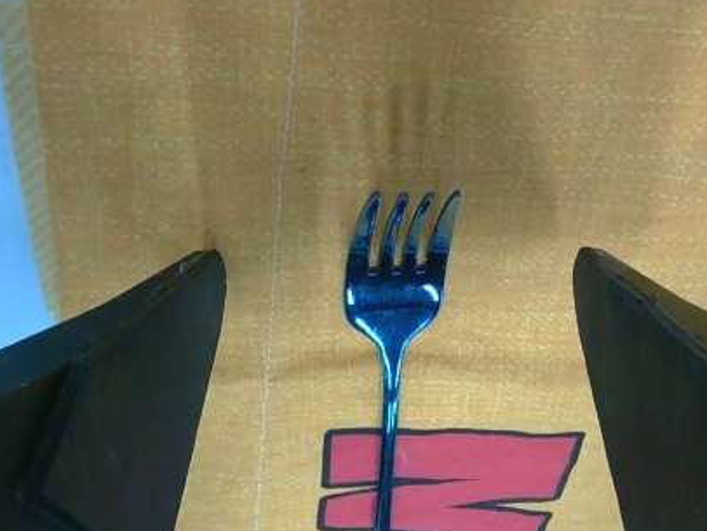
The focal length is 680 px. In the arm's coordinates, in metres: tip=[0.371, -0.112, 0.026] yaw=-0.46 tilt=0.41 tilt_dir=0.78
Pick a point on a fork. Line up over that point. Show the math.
Fork: at (389, 389)
Going straight down, the gripper lands at: (392, 249)
Error right in the image ≈ -0.001 m
Error up in the image ≈ -0.045 m
Image right, in the arm's axes = (cos(yaw), sin(yaw)) = (cos(-0.46), sin(-0.46)) = (0.896, -0.444)
Image up, in the arm's axes = (-sin(yaw), cos(yaw)) = (0.444, 0.896)
Move = error right × image right + error up × image up = -0.001 × (0.896, -0.444) + (-0.045) × (0.444, 0.896) = (-0.021, -0.040) m
New position = tip + move = (0.371, -0.112) + (-0.021, -0.040) = (0.350, -0.152) m
Length of the move = √((-0.021)² + (-0.040)²) = 0.045 m
Already lined up (within 0.02 m)? 0.045 ≥ 0.02, so no
